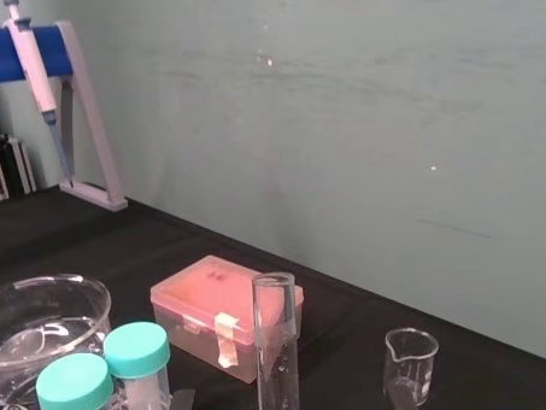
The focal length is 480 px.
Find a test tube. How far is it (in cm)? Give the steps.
Position in the image: (274, 288)
Edges: (258, 387), (297, 385)
Span in pixels = √((297 − 258)² + (387 − 385)²) = 39 px
True span ≈ 1.7 cm
Distance from the camera = focal length × true span ÷ span in pixels = 480 × 1.7 ÷ 39 = 20.9 cm
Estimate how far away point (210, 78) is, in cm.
97.5
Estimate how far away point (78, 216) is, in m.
0.74
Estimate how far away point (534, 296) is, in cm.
68.4
